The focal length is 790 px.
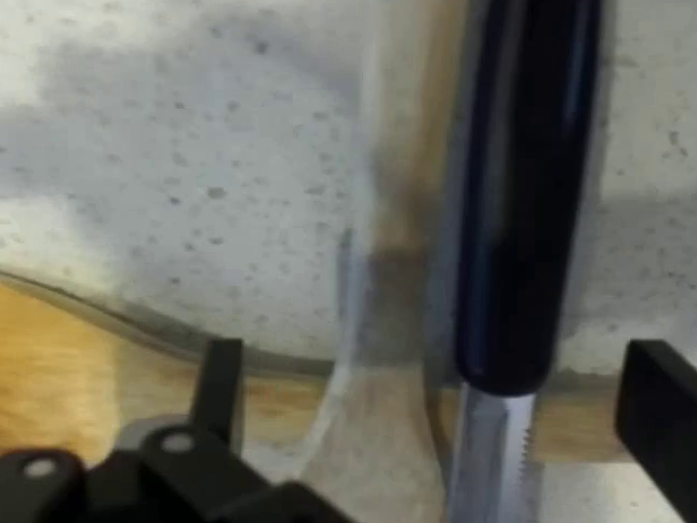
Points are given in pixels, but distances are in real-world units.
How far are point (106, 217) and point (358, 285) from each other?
0.215 ft

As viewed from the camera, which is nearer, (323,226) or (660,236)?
(323,226)

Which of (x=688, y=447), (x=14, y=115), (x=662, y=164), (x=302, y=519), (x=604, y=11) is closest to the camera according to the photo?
(x=302, y=519)

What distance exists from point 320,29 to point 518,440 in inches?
4.83

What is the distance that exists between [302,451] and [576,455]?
0.087m

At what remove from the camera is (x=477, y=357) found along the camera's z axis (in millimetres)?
205

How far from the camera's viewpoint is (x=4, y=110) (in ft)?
0.558

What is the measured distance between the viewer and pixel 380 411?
21.5cm

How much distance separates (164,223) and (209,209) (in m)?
0.011

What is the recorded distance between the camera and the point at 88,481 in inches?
4.37

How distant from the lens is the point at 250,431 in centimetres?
21.1

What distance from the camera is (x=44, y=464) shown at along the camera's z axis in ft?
0.348

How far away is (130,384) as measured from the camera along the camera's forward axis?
0.198 meters

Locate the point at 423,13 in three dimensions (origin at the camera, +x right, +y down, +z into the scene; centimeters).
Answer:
(1.6, -5.5, 17.9)

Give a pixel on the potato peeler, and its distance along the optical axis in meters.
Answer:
(521,225), 0.190 meters

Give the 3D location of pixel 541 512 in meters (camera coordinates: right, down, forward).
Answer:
(0.063, 0.083, 0.266)

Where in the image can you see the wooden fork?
(58,374)

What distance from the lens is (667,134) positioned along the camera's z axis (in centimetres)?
21.4

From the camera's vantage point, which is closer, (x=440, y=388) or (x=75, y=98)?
(x=75, y=98)
